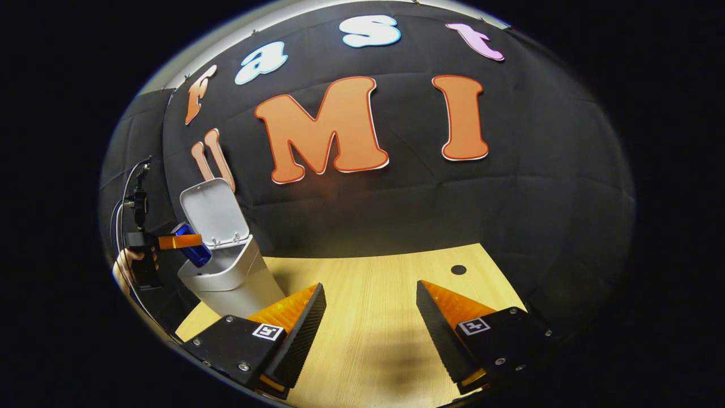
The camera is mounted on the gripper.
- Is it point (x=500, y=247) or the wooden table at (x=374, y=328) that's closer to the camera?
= wooden table at (x=374, y=328)
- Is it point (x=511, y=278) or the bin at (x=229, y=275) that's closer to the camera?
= bin at (x=229, y=275)
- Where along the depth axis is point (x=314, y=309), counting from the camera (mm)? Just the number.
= 109
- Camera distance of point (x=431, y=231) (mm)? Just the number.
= 502
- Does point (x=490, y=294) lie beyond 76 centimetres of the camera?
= no
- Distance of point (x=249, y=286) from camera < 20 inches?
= yes
